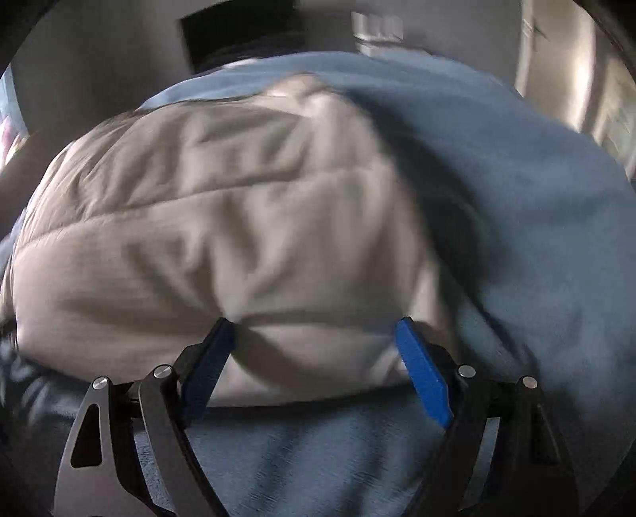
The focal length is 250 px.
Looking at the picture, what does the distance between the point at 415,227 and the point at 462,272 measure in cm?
5.6

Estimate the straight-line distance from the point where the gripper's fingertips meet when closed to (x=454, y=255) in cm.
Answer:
10.1

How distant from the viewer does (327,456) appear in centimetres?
9.8

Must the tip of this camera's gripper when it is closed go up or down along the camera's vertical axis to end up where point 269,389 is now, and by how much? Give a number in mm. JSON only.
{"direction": "down", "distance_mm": 24}

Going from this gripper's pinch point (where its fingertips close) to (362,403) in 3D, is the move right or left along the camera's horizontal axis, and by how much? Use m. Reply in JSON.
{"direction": "right", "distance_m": 0.022}

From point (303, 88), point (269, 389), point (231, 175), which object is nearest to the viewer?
point (269, 389)

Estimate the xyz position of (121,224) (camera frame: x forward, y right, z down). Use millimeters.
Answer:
(111, -117, -20)

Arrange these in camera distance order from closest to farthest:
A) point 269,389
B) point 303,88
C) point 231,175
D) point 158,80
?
point 269,389 → point 231,175 → point 303,88 → point 158,80

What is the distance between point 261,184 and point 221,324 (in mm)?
74

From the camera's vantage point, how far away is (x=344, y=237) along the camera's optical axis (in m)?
0.111

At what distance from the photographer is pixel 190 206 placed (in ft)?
0.382

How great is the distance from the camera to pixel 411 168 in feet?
0.668

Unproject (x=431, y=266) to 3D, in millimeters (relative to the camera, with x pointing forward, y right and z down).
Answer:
(112, 55, 4)

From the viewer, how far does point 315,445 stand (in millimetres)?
103

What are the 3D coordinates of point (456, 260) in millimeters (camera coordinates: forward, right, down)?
(147, 92, 1)

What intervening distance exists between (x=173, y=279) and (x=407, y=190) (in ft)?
0.431

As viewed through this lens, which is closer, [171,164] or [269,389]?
[269,389]

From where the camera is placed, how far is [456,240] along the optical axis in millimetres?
156

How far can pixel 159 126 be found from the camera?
15.0cm

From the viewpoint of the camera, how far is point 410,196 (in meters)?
0.126

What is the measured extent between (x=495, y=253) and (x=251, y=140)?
0.186m

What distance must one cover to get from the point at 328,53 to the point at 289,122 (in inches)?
15.29

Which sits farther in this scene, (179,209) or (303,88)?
(303,88)

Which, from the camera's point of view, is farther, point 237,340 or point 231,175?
point 231,175

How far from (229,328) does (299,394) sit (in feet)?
0.146

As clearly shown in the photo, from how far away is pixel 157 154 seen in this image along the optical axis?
0.139m

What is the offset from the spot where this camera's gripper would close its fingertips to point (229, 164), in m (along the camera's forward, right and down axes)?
(0.004, -0.054, -0.093)
